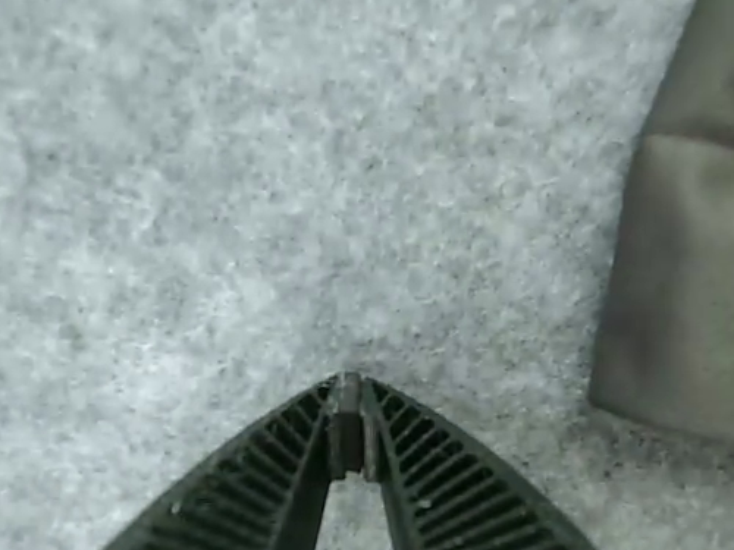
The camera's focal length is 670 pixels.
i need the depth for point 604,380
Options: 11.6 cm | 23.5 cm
11.6 cm
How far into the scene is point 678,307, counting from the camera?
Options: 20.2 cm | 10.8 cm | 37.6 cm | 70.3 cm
10.8 cm
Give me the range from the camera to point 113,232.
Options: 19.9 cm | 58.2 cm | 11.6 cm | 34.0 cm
11.6 cm
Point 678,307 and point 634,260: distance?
1.0 cm.
